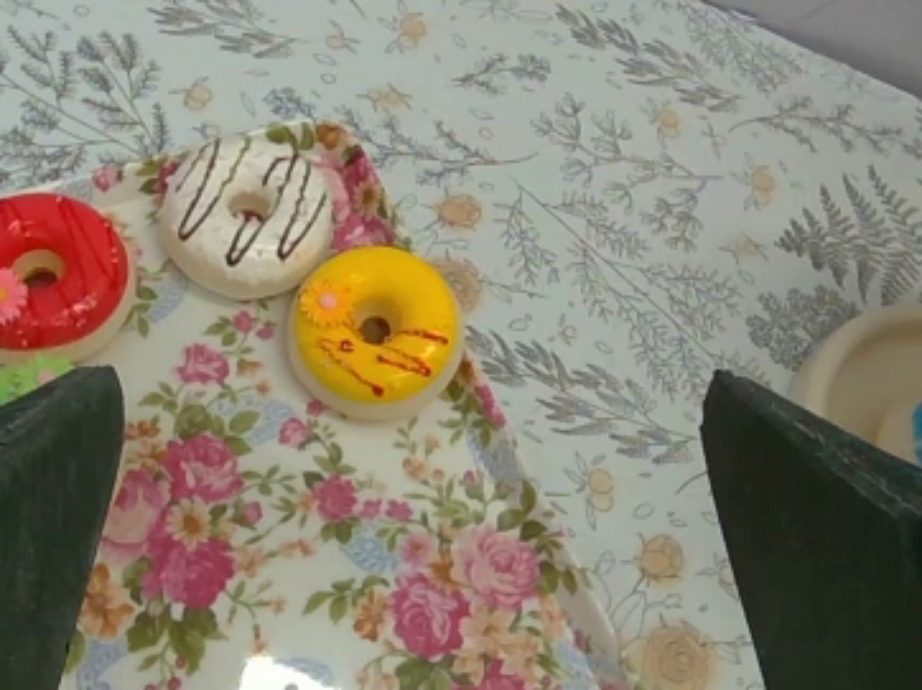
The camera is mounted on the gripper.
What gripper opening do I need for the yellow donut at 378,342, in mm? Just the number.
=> 66
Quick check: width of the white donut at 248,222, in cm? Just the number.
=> 6.6
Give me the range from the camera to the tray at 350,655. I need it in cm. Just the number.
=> 35.4
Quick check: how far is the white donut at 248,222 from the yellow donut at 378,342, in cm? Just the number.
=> 7.0
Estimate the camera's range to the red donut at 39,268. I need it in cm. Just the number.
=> 36.9
